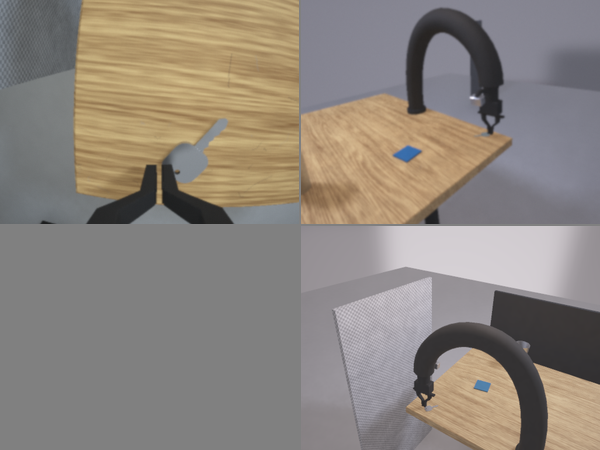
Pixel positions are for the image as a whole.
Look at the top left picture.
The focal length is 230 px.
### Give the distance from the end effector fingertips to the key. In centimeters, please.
About 2.5 cm straight-line.

